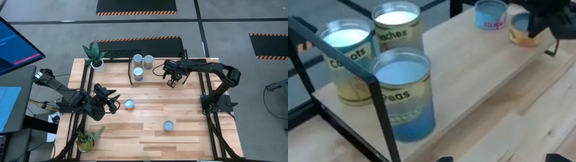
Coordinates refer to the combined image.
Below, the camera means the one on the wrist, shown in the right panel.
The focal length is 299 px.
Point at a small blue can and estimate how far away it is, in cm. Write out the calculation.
Position in the image: (489, 14)
Opposite edges: (475, 14), (506, 14)
Apparent span = 506 − 475 = 31 px
Actual span ≈ 6.1 cm
Distance from the camera = focal length × actual span ÷ apparent span = 299 × 6.1 ÷ 31 = 58.8 cm
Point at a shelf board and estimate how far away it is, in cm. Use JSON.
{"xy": [478, 67], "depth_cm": 50.2}
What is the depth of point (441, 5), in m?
2.586
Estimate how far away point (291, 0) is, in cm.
261.9
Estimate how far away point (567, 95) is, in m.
0.528
